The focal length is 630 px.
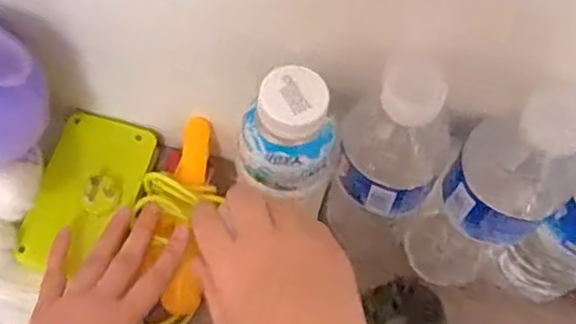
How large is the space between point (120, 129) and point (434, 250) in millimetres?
274

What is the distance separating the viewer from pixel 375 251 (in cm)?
52.7

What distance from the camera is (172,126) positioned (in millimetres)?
556

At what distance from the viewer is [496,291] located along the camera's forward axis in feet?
1.73

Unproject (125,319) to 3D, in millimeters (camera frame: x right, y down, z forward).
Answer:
(-111, 104, 434)

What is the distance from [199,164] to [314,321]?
210 millimetres

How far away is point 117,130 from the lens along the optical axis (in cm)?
52.3

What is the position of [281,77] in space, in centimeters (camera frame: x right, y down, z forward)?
(-0.5, -4.9, 36.1)

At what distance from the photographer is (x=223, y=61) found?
552 millimetres

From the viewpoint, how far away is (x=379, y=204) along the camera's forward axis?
414 mm

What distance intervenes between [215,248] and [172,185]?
0.13m

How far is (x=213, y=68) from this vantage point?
55.0 cm

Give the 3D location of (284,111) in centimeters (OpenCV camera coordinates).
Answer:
(-0.3, -2.9, 35.5)

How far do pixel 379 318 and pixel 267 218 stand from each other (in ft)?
0.64

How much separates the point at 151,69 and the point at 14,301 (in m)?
0.21

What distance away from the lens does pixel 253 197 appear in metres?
0.37

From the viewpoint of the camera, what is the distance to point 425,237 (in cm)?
53.6

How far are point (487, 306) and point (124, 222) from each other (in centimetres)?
28.6
